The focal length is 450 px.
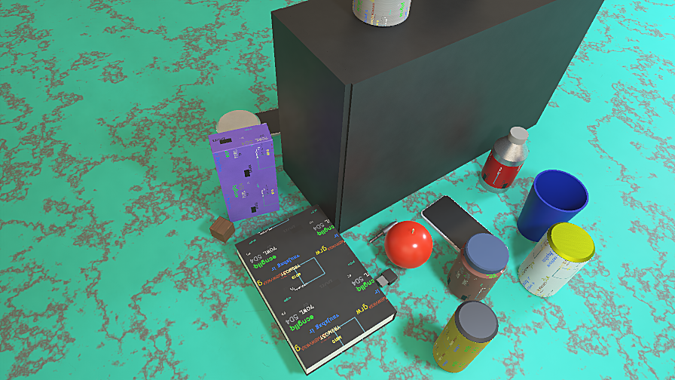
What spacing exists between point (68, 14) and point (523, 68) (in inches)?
41.85

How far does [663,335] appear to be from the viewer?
0.681 m

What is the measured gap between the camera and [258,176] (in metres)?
0.698

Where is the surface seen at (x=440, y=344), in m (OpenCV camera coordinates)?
(0.139, 0.209, 0.608)

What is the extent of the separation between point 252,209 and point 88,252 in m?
0.267

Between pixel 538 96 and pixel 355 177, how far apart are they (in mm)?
429

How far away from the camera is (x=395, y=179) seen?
29.19 inches

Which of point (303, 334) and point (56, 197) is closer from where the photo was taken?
point (303, 334)

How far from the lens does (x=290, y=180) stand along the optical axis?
82.9 cm

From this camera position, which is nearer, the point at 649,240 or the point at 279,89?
the point at 279,89

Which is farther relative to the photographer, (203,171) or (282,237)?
(203,171)

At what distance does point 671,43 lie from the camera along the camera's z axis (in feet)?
3.788

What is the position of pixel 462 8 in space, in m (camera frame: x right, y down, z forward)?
(0.170, -0.247, 0.614)

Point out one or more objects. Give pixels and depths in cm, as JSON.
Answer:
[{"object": "jar", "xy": [477, 267], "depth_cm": 62.0}, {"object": "can", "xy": [465, 335], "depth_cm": 53.4}, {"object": "plug", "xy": [386, 278], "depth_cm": 70.6}, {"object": "book", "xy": [314, 287], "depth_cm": 66.8}]

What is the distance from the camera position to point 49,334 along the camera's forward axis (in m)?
0.641

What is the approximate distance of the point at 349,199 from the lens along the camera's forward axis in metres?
0.696

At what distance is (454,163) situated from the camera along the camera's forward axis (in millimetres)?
839

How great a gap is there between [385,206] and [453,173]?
0.161 m
